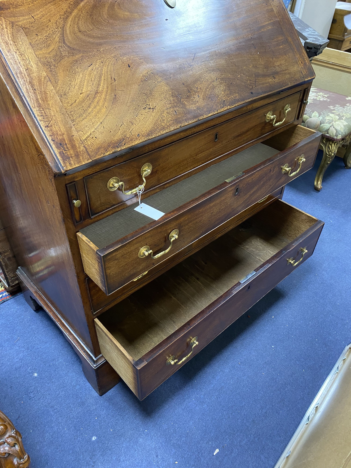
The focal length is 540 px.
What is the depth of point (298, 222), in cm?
200.7
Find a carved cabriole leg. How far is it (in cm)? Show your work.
Pixel: (326, 159)
Opposite edges: (316, 189), (332, 140)
Apparent size = sqrt((332 - 316)^2 + (189 - 140)^2) = 52 px
Real size ≈ 25.6 cm
Distance from the camera = focal length * real size / apparent size = 540 * 25.6 / 52 = 265.8 cm
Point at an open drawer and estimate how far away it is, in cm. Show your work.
Pixel: (191, 209)
Opposite edges: (84, 269), (320, 135)
Apparent size = sqrt((320 - 84)^2 + (269 - 135)^2) = 271 px
Real size ≈ 74.7 cm
Distance from the camera = focal length * real size / apparent size = 540 * 74.7 / 271 = 148.8 cm
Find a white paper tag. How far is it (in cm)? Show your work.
Pixel: (149, 211)
Opposite edges: (136, 206), (162, 216)
Apparent size = sqrt((162 - 136)^2 + (216 - 206)^2) = 28 px
Real size ≈ 7.3 cm
Distance from the camera = focal length * real size / apparent size = 540 * 7.3 / 28 = 140.8 cm
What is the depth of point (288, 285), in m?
2.162
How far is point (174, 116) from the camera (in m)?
1.424
